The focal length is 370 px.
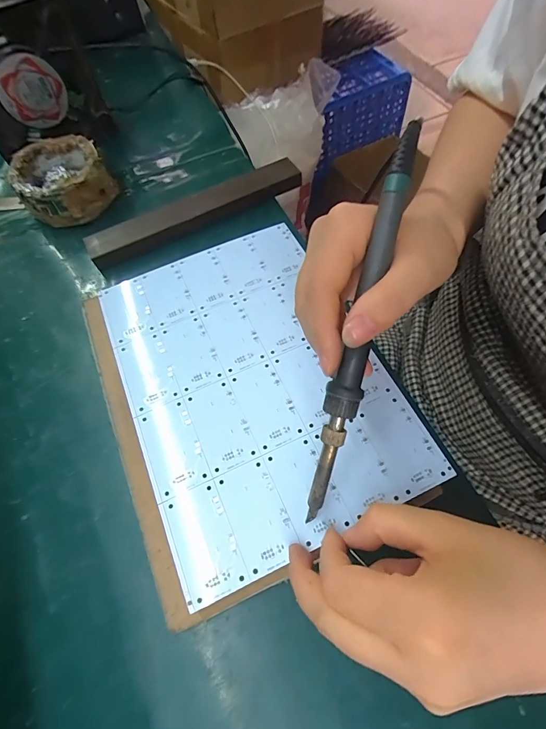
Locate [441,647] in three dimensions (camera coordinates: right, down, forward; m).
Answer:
(0.057, 0.095, 0.119)

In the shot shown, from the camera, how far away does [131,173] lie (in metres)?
0.404

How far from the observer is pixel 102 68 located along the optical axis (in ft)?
1.627

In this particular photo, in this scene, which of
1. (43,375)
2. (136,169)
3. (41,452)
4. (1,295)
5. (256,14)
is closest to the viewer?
(41,452)

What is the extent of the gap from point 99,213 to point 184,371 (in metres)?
0.215

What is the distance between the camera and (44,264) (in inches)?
13.79

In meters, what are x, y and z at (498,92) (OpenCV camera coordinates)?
(0.158, -0.191, 0.261)

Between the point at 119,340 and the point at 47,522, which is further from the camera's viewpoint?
the point at 119,340

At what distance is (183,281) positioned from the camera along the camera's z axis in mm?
299

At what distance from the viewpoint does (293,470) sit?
22.0cm

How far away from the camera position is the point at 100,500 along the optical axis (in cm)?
24.2

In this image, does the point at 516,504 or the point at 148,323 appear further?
the point at 516,504

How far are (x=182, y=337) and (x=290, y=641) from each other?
0.665ft

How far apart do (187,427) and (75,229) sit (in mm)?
248

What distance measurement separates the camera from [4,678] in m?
0.199

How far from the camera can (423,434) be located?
8.85 inches

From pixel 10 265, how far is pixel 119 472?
0.770ft

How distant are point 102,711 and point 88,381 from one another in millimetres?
201

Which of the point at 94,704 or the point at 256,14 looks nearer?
the point at 94,704

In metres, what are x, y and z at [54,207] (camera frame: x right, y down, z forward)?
(-0.200, -0.143, 0.350)

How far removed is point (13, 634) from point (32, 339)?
8.14 inches

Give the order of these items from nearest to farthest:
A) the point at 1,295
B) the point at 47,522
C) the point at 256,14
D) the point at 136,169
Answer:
the point at 47,522 → the point at 1,295 → the point at 136,169 → the point at 256,14

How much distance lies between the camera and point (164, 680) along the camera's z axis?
19.3 centimetres
